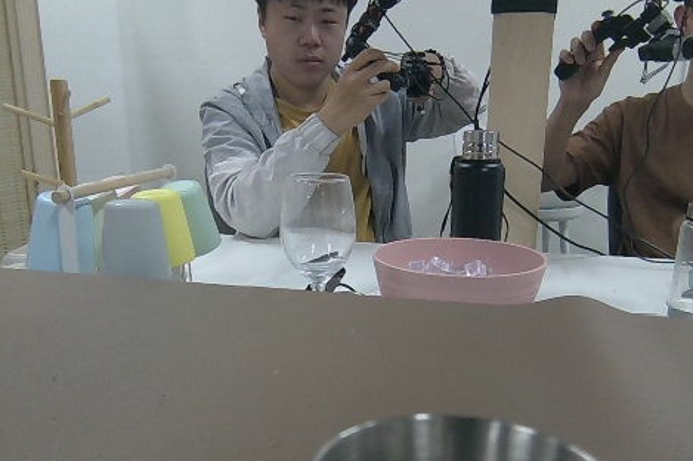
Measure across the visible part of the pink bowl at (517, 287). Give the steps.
Real size ≈ 18.0 cm
Edges: (373, 264), (543, 274)
Size in the image = √((543 − 373)² + (274 − 264)²) = 170 px
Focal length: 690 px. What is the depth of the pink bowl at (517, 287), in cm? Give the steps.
Depth = focal length × real size ÷ size in the image = 690 × 18.0 ÷ 170 = 73.1 cm
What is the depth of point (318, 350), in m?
0.473
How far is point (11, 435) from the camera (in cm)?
35.5
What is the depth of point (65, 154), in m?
1.032
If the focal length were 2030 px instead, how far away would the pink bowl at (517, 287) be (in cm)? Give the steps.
Depth = focal length × real size ÷ size in the image = 2030 × 18.0 ÷ 170 = 214.9 cm
